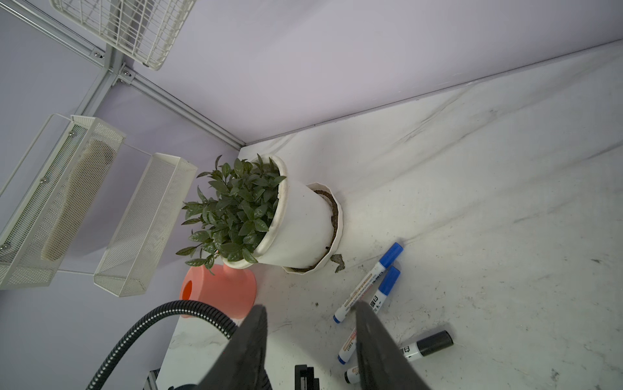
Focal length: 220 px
(1) side-to-side offset of the potted plant from fingertips
1) left by 5.4 cm 2) right by 5.4 cm
Solution: 1
(2) How far do the arm's fingertips sit from the plant pot near column 297, row 240?
1) 22.3 cm 2) 12.0 cm
Solution: 1
(3) what's the forward distance to the potted plant from the fingertips along the tool axis
1) 18.2 cm 2) 26.2 cm
Solution: 1
(4) How far must the end effector move forward until its tips are level with the blue cap near column 392, row 275?
1) 14.3 cm 2) 6.6 cm
Solution: 1
(5) Side of the blue cap near column 392, row 275 with respect to the end effector: left or right?
1) left 2) right
Solution: 2
(6) how far to the black cap near column 438, row 342 from gripper tips in each direction
1) right by 13.9 cm, down by 15.0 cm, forward by 7.4 cm 2) left by 13.9 cm, up by 15.0 cm, forward by 7.4 cm 3) left by 13.9 cm, down by 15.0 cm, forward by 7.4 cm 4) right by 13.9 cm, up by 15.0 cm, forward by 7.4 cm
Solution: 1
